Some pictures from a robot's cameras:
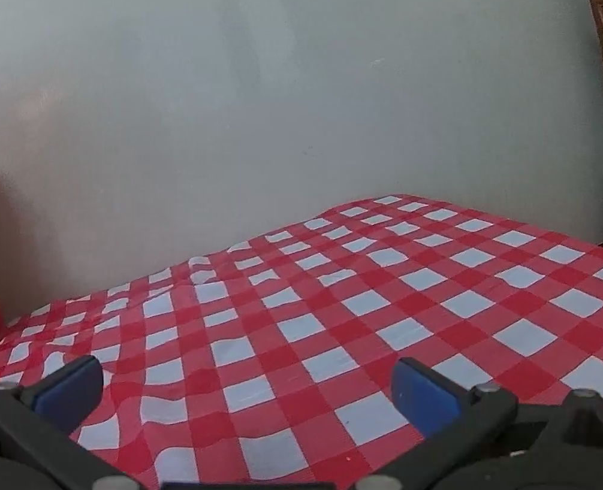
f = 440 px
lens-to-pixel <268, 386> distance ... 27.3 cm.
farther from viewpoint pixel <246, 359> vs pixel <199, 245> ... Pixel <199, 245>.
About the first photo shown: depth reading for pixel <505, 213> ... 73.6 cm.
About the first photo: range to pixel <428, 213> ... 52.7 cm.
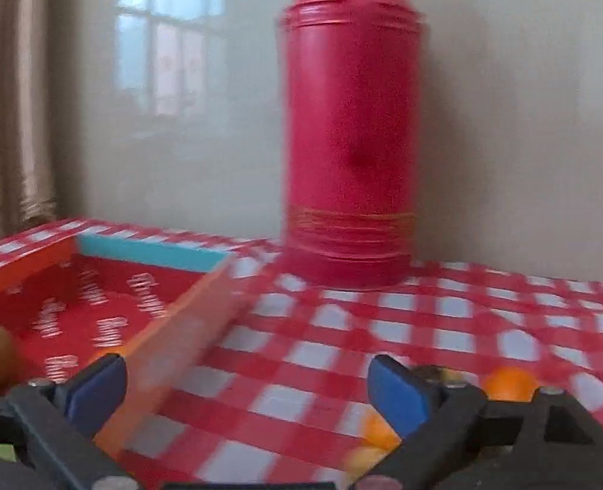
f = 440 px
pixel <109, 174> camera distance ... 68.4 cm.
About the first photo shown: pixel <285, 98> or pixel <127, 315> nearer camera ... Pixel <127, 315>.
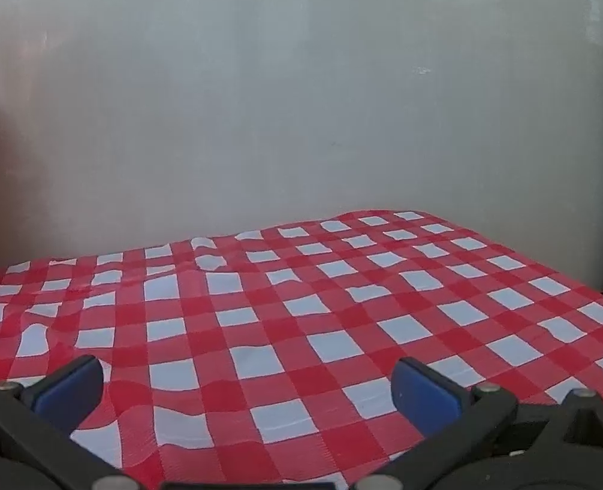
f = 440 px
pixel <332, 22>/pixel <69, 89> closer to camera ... Pixel <69, 89>.
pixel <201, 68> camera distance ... 48.3 cm.
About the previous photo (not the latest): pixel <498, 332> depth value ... 35.5 cm.
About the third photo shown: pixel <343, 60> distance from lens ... 53.7 cm.
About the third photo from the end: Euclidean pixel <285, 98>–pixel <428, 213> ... 24.3 cm.
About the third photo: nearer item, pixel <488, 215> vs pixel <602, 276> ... Pixel <488, 215>.
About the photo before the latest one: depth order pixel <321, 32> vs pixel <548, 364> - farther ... Pixel <321, 32>.
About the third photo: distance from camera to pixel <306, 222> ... 57.5 cm.
